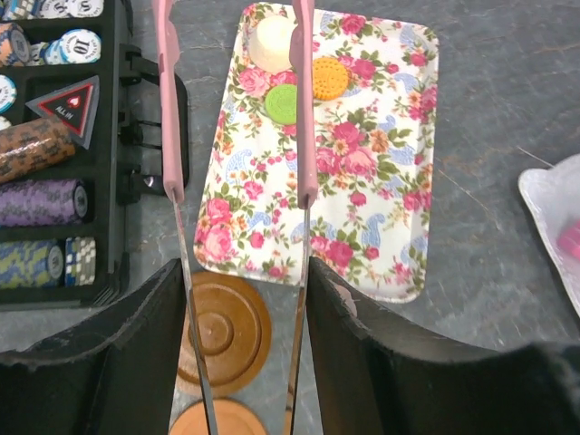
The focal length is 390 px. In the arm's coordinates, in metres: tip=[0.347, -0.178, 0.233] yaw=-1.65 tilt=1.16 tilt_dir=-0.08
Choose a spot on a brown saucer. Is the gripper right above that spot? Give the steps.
Brown saucer: pixel (234, 317)
Going straight down, the gripper lands at: (249, 304)
Offset right in the picture ≈ -0.014 m
Offset up in the picture ≈ -0.011 m
Picture right, in the arm's axes = (cos(yaw), sin(yaw)) = (cos(-1.65), sin(-1.65)) = (-0.079, -0.997)
Picture up, in the arm's axes = (-sin(yaw), cos(yaw)) = (0.997, -0.079)
Move = offset right × picture right + offset up × picture up = -0.014 × (-0.079, -0.997) + (-0.011) × (0.997, -0.079) = (-0.010, 0.015) m
Target = tip + move = (0.347, -0.178) + (-0.010, 0.015) = (0.337, -0.163) m
Distance to move = √((-0.010)² + 0.015²) = 0.018 m
Lined up (within 0.02 m)? 0.018 < 0.02, so yes
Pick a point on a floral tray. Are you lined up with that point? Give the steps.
Floral tray: pixel (370, 212)
Going straight down, the gripper lands at: (249, 304)
Offset right in the picture ≈ 0.118 m
Offset up in the picture ≈ 0.087 m
Picture right, in the arm's axes = (cos(yaw), sin(yaw)) = (cos(-1.65), sin(-1.65)) = (-0.079, -0.997)
Picture up, in the arm's axes = (-sin(yaw), cos(yaw)) = (0.997, -0.079)
Move = offset right × picture right + offset up × picture up = 0.118 × (-0.079, -0.997) + 0.087 × (0.997, -0.079) = (0.077, -0.125) m
Target = tip + move = (0.347, -0.178) + (0.077, -0.125) = (0.424, -0.303) m
Distance to move = √(0.077² + (-0.125)²) = 0.147 m
Lined up (within 0.02 m)? 0.147 ≥ 0.02, so no
